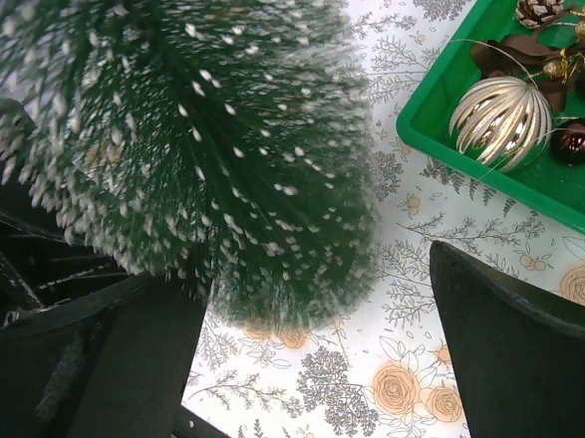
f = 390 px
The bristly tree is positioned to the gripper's left.
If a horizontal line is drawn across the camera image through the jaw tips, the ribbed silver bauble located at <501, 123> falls above it.
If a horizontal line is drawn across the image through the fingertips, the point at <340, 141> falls above it.
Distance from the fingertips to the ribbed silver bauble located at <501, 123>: 20 centimeters.
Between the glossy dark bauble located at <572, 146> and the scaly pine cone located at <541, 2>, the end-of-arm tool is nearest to the glossy dark bauble.
